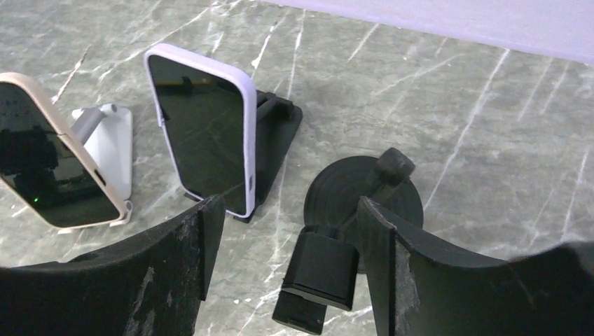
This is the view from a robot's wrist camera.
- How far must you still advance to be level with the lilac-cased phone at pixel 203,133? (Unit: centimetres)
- approx. 7.5 cm
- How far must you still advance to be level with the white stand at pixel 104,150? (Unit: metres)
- approx. 0.139 m
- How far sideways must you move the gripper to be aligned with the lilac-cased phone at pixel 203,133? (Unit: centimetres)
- 6.5 cm to the left
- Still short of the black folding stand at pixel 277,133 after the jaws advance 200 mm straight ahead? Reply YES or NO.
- NO
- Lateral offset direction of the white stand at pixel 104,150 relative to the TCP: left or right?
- left
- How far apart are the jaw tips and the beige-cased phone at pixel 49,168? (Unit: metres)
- approx. 0.228 m
